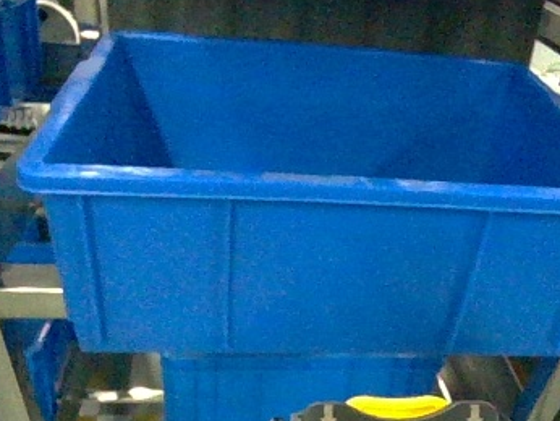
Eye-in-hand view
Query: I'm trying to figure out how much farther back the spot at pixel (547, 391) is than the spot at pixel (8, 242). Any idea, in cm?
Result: about 12.8 cm
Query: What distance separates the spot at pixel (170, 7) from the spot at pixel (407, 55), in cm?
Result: about 26.2 cm
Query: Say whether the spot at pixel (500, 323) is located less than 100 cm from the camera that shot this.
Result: yep
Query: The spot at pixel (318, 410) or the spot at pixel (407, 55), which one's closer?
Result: the spot at pixel (318, 410)
